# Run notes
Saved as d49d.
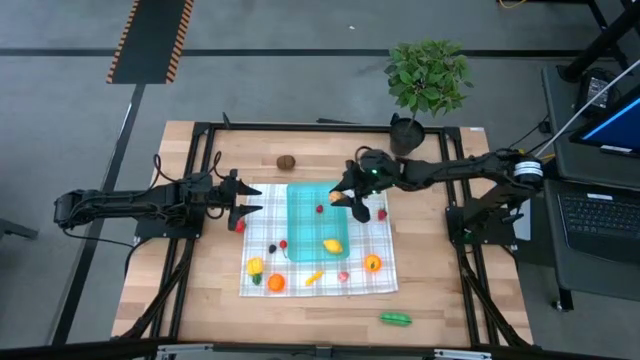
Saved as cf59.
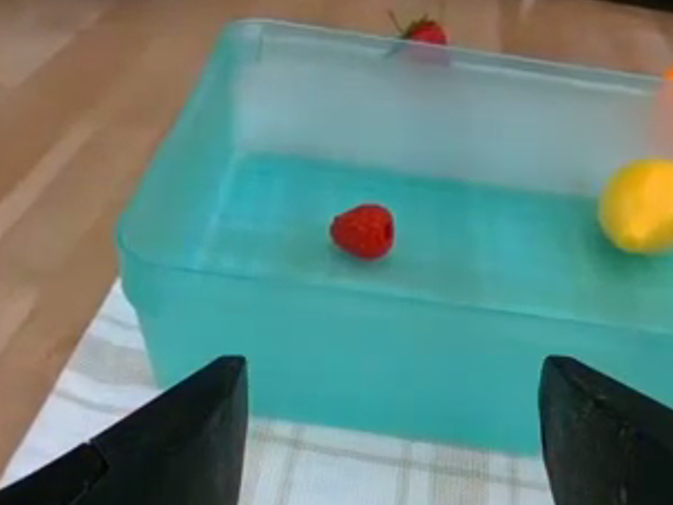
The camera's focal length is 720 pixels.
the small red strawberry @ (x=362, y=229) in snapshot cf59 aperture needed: 2.8 centimetres
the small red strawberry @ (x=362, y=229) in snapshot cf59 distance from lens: 30.5 centimetres
